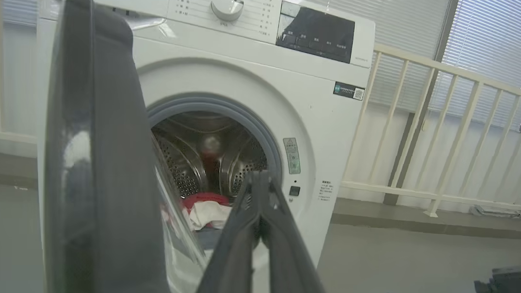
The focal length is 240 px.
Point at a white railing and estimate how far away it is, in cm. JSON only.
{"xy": [437, 196], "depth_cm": 161.0}
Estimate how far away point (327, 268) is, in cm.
102.7
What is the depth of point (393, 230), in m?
1.495
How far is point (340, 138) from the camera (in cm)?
47.9
